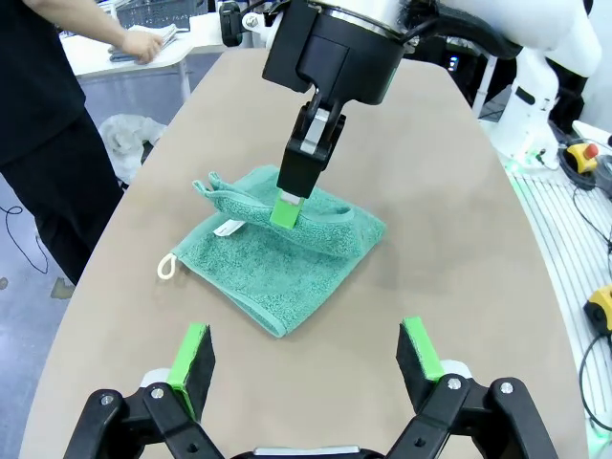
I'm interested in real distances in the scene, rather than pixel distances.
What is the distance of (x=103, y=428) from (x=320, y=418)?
0.244m

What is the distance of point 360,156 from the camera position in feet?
1.717

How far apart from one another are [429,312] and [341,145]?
0.994 feet

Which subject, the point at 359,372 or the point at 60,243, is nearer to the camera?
the point at 359,372

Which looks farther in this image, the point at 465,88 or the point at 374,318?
the point at 465,88

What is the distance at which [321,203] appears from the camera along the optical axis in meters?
0.436

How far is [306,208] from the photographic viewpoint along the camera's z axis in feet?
1.402

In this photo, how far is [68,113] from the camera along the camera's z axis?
1.825 feet

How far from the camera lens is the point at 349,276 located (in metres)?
0.379

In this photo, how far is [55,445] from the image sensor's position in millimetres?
232

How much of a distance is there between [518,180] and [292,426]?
2.532ft

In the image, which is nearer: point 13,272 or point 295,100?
point 295,100

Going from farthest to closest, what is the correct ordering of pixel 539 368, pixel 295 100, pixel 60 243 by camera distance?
1. pixel 60 243
2. pixel 295 100
3. pixel 539 368

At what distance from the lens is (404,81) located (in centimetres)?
72.6

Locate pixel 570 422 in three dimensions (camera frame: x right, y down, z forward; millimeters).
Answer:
(289, 201, 255)

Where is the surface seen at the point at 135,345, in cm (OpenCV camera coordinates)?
(-17.2, 11.2, 31.4)

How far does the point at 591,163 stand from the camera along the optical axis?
2.392 ft

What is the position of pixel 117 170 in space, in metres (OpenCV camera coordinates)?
(-0.743, -0.261, 1.230)

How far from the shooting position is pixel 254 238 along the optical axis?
1.314ft

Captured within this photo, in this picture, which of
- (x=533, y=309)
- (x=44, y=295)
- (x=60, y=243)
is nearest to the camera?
(x=533, y=309)

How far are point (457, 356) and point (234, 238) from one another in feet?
0.912

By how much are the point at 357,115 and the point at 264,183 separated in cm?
26.5

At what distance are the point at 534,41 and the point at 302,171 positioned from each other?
0.717 ft
